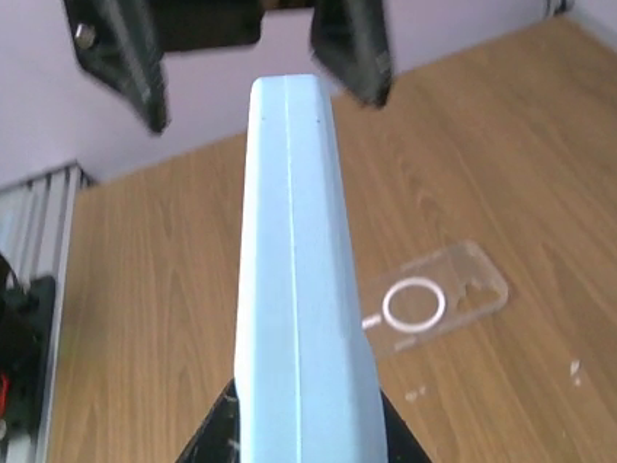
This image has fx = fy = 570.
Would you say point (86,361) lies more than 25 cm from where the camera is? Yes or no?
Yes
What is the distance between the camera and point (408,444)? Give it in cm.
7.2 cm
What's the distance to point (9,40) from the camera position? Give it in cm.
67.1 cm
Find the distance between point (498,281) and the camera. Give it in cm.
50.1 cm
